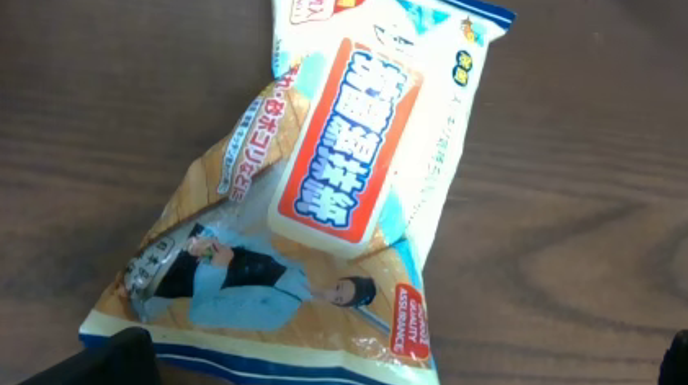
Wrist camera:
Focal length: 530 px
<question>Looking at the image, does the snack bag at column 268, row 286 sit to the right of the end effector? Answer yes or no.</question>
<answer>No.</answer>
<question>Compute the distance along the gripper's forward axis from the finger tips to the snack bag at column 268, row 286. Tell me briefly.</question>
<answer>Approx. 0.093 m.</answer>
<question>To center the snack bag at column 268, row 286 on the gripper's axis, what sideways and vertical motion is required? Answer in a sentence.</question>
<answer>The gripper should go 0.052 m left and 0.057 m down.</answer>
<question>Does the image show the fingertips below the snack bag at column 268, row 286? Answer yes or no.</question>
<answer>Yes.</answer>
